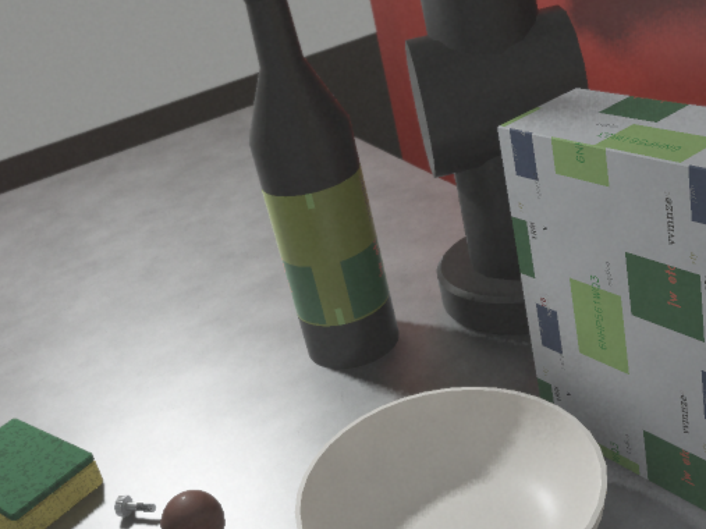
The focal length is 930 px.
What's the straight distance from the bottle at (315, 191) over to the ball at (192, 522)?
About 9.4 inches apart.
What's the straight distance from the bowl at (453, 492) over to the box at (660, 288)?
About 7.3 inches apart.
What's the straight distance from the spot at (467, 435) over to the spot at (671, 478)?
About 4.9 inches apart.
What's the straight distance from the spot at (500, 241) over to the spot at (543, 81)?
About 5.1 inches apart.
